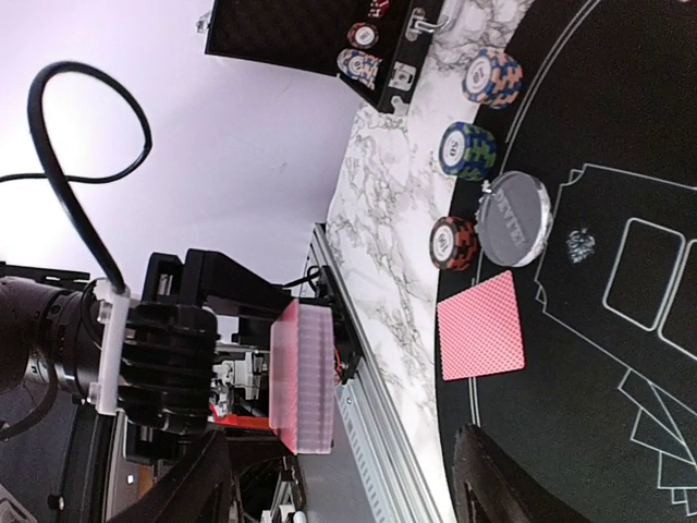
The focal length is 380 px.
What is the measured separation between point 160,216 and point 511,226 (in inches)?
23.56

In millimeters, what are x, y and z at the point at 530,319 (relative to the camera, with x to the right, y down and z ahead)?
(114, 36, 203)

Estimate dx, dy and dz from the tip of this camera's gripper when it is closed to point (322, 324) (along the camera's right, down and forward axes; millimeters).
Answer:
(-8, -25, 59)

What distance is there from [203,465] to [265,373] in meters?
1.25

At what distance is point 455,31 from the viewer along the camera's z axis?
0.956 ft

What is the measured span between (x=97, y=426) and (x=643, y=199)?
19.525ft

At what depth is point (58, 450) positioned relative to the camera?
322.7 cm

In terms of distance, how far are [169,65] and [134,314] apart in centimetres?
54.9

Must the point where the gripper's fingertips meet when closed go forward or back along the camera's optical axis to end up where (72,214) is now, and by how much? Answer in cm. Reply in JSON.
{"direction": "back", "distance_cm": 1.7}

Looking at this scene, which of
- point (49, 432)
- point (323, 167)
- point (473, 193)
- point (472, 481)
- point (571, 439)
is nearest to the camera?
point (472, 481)

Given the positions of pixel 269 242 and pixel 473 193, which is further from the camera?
pixel 269 242

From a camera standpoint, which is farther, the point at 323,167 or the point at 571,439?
the point at 323,167

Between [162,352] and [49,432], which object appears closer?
[162,352]

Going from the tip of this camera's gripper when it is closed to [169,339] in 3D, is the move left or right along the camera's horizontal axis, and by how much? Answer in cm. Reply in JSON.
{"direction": "left", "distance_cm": 4.5}

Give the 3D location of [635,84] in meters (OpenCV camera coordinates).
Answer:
(0.149, -0.088, 0.134)

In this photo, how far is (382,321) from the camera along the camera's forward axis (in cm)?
40.0

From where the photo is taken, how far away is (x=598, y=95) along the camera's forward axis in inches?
6.20

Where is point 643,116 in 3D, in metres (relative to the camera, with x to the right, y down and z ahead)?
(0.147, -0.069, 0.132)

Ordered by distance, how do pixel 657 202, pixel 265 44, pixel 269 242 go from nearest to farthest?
pixel 657 202, pixel 265 44, pixel 269 242

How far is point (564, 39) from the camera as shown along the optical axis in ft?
0.57

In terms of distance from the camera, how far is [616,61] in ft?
0.47

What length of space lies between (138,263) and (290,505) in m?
0.61

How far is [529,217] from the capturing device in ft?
0.66

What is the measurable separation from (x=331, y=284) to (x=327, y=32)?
1.254ft

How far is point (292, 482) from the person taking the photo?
701 mm

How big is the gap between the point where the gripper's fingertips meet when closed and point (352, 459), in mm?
403

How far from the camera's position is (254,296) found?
177 millimetres
